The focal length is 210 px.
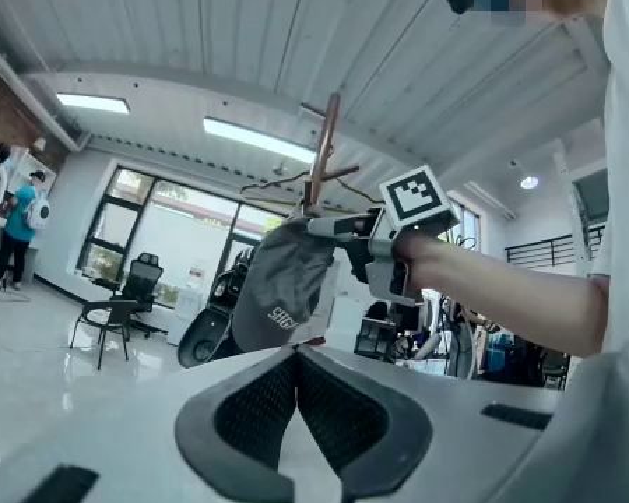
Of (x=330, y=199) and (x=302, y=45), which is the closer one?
(x=302, y=45)

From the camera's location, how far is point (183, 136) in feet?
8.16

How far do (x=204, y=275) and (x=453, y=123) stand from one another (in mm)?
3585

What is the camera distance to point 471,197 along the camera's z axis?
5.29 m

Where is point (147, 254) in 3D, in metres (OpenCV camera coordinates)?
(-2.484, 0.077, 2.590)

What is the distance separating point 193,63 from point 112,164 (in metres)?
3.12

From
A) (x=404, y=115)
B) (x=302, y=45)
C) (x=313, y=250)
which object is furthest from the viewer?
(x=404, y=115)

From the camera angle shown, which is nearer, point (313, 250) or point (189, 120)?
point (313, 250)

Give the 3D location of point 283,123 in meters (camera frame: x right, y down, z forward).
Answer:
(-0.326, -1.443, 2.125)

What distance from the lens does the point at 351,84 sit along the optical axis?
5.052 ft

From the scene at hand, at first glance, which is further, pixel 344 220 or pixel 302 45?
pixel 302 45

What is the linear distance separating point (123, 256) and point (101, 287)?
66.2 centimetres

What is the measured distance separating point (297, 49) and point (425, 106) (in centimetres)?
121.6

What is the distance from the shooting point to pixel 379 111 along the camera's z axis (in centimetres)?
176.4

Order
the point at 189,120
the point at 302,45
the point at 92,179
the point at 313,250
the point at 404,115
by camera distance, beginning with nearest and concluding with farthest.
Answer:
1. the point at 313,250
2. the point at 302,45
3. the point at 404,115
4. the point at 189,120
5. the point at 92,179

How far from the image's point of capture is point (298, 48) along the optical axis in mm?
1263

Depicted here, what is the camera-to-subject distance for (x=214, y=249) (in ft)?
10.91

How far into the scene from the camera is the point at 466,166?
188.6 centimetres

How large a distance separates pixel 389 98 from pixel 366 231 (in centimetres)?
197.5

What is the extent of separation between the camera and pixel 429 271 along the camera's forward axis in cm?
23.7

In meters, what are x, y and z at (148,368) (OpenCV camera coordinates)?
(-1.635, 1.225, 1.614)

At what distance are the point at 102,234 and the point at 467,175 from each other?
556.4 centimetres

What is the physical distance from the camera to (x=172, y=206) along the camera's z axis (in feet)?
10.47
